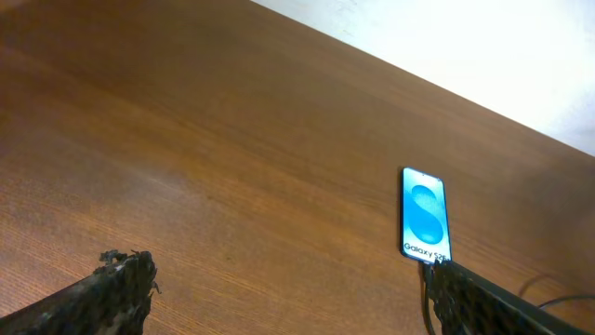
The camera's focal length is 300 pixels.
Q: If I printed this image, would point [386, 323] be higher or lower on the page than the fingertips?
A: Lower.
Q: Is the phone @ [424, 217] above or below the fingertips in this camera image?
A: Above.
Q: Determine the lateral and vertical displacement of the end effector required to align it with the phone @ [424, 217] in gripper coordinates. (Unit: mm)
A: Right 189 millimetres / down 192 millimetres.
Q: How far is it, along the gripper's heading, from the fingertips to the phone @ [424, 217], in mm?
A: 302 millimetres.
